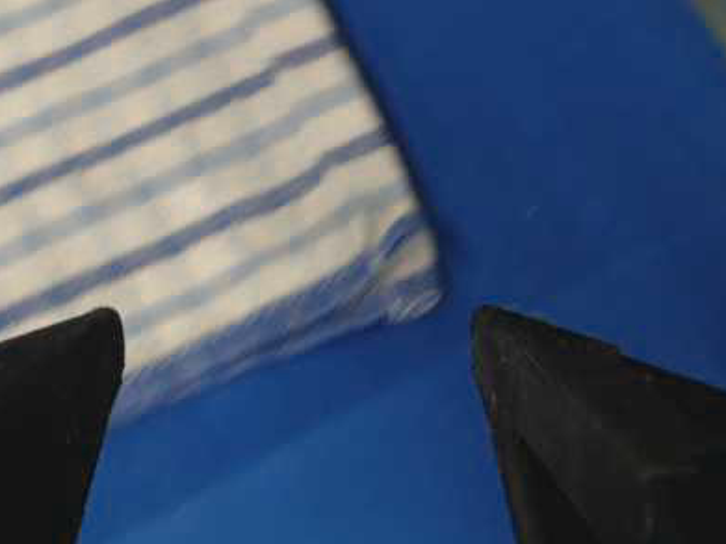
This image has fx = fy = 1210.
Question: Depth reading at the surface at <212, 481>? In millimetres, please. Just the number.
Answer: 248

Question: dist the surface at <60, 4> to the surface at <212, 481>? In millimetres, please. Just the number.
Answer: 120

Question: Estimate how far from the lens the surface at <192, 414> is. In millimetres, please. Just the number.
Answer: 252

